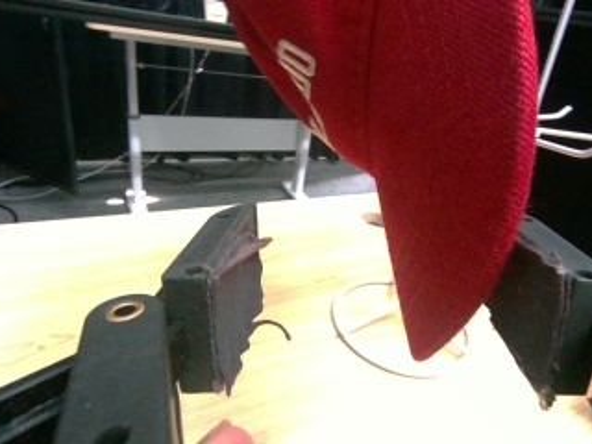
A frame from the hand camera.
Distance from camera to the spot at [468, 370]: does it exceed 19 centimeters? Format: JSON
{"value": true}
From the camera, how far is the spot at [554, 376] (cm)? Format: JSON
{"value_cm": 7.1}
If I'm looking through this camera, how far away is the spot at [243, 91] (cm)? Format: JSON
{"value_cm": 196.4}
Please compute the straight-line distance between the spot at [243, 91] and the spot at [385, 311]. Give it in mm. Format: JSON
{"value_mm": 1759}
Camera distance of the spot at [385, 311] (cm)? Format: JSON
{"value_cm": 39.4}
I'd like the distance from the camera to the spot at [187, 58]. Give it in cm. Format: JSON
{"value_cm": 180.2}
